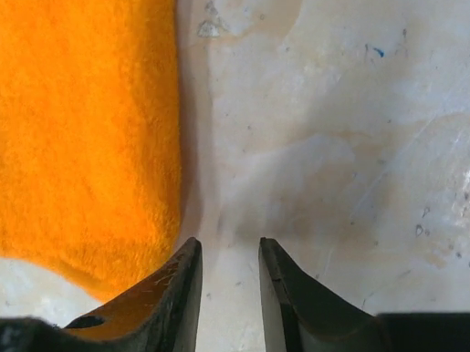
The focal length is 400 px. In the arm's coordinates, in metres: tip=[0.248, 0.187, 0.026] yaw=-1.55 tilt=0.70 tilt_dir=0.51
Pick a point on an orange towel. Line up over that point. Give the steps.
Orange towel: pixel (18, 154)
Going straight down, the gripper lands at: (245, 233)
Error right in the picture ≈ -0.096 m
Error up in the picture ≈ 0.029 m
Picture right, in the arm's axes = (cos(yaw), sin(yaw)) = (cos(-1.55), sin(-1.55)) = (0.021, -1.000)
Picture up, in the arm's axes = (-sin(yaw), cos(yaw)) = (1.000, 0.021)
Move = error right × picture right + error up × picture up = -0.096 × (0.021, -1.000) + 0.029 × (1.000, 0.021) = (0.027, 0.097) m
Goal = tip + move = (0.248, 0.187) + (0.027, 0.097) = (0.275, 0.284) m
Length of the move = √(0.027² + 0.097²) = 0.101 m
Lined up before the move (within 0.02 m)? 0.101 ≥ 0.02, so no
